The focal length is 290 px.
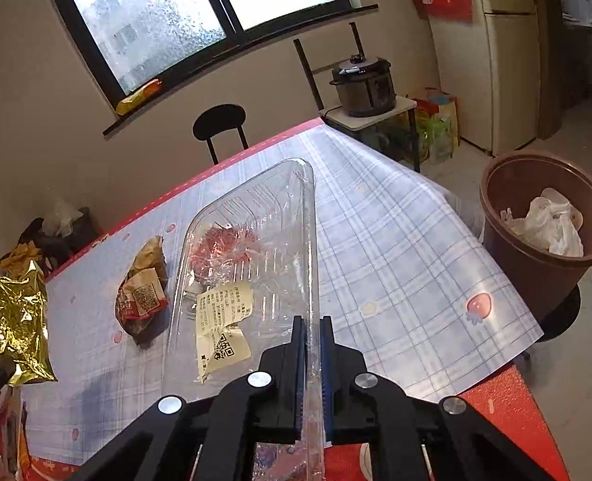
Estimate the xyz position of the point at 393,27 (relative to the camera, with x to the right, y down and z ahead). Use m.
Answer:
(0.540, -1.235, 1.259)

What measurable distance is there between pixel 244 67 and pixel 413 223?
1279mm

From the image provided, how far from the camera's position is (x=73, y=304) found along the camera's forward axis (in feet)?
1.778

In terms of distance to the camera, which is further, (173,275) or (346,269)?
(173,275)

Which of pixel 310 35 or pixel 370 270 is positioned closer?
pixel 370 270

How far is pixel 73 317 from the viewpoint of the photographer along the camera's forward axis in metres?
0.505

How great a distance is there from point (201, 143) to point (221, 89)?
295 millimetres

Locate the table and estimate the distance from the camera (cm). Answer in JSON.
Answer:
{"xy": [404, 237], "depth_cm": 31.2}

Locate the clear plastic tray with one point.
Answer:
(244, 260)

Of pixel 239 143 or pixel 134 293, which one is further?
pixel 239 143

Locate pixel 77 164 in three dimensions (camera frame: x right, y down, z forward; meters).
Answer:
(-1.131, -0.397, 1.136)

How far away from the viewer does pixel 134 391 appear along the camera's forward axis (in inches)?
12.53

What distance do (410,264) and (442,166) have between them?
56.15 inches

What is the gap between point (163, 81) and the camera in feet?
3.857

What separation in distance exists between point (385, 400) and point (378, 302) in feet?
0.770

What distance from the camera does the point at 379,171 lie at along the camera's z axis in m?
0.393

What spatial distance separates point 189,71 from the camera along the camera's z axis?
1194 mm

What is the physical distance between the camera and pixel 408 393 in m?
0.214

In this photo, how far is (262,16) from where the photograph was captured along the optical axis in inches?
46.44

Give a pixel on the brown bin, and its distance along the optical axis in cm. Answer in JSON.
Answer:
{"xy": [541, 266], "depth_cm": 27.3}
